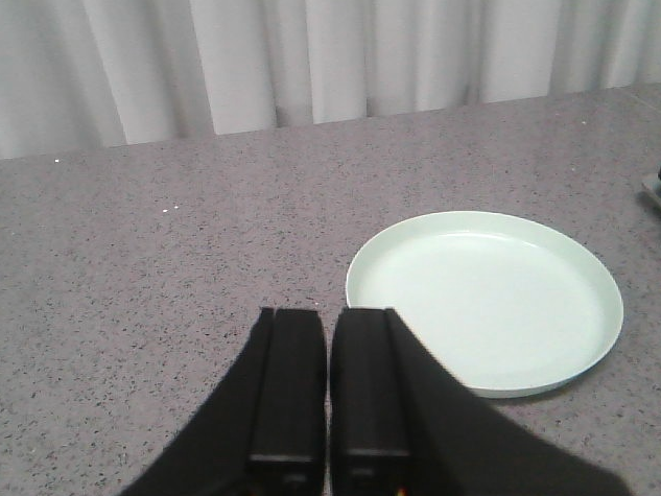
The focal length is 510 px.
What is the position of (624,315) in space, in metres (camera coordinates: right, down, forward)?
(0.202, 0.046, 0.357)

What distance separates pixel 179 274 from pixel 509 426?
0.40m

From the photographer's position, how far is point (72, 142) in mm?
697

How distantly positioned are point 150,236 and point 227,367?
0.639 ft

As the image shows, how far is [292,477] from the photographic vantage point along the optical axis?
0.07m

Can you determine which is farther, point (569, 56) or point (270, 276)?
point (569, 56)

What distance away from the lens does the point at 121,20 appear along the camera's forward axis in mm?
590

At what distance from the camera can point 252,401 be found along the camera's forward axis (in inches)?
3.21

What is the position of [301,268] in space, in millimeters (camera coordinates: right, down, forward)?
(-25, 17, 429)

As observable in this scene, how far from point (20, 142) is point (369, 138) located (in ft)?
1.50

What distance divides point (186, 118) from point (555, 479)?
706 mm

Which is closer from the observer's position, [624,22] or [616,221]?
[616,221]

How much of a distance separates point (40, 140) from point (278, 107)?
318 mm

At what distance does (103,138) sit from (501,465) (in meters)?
0.74

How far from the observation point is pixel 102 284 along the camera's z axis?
1.429 ft

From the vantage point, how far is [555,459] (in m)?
0.07

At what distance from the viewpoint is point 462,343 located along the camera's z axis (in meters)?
0.35

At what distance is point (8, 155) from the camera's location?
2.217 ft

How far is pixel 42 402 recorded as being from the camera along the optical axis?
0.34 meters

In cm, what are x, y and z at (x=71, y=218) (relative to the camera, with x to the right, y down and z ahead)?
(-26.6, -3.0, 52.9)

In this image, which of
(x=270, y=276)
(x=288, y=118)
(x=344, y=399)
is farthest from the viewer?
(x=288, y=118)

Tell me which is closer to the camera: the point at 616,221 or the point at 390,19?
the point at 616,221

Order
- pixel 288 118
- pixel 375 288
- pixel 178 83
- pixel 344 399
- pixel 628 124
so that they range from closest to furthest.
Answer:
pixel 344 399 → pixel 375 288 → pixel 628 124 → pixel 178 83 → pixel 288 118
